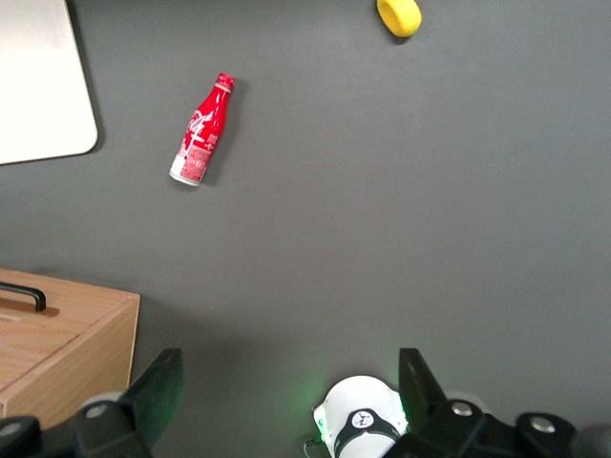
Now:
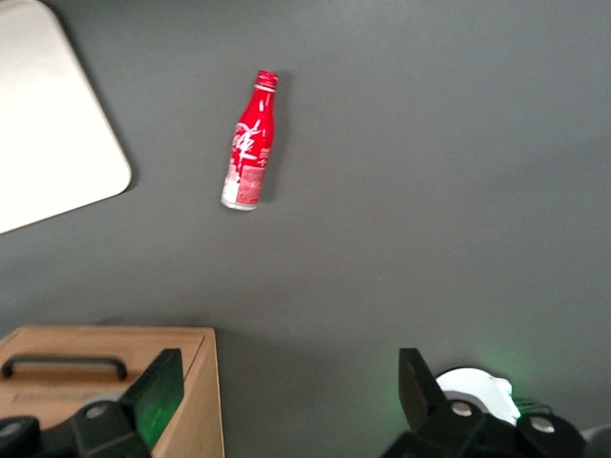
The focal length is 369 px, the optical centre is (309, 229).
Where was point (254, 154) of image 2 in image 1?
[203, 137]
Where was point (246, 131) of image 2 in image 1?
[200, 117]
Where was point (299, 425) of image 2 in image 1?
[203, 410]
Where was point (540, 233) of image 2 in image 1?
[442, 256]
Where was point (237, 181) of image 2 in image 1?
[184, 157]
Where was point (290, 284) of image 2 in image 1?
[217, 264]
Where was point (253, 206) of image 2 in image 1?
[195, 183]
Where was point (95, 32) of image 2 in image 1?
[96, 20]
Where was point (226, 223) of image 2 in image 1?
[171, 197]
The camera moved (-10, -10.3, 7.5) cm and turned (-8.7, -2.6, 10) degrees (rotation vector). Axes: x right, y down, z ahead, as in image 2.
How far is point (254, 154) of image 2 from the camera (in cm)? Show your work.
Same point in image 1: (203, 137)
Lens distortion: small
With the camera's turn undone = (203, 137) rotated by (8.7, 2.6, -10) degrees = (197, 96)
Parallax in y = 96 − 154 = -58 px
Pixels from centre = 96 − 229 = -133 px
Depth = (focal length × move down − pixels from centre × move ahead) / parallax = (369 × (-10.3) − (-133) × 7.5) / (-58) = (-3800.7 − (-997.5)) / (-58) = -2803.2 / (-58) = 48.3 cm
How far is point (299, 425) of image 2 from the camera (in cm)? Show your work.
Same point in image 1: (203, 410)
Lens distortion: small
With the camera's turn undone = (203, 410) rotated by (8.7, 2.6, -10) degrees = (253, 356)
Parallax in y = 356 − 425 = -69 px
Pixels from centre = 356 − 229 = 127 px
Depth = (focal length × move down − pixels from centre × move ahead) / parallax = (369 × (-10.3) − 127 × 7.5) / (-69) = (-3800.7 − 952.5) / (-69) = -4753.2 / (-69) = 68.9 cm
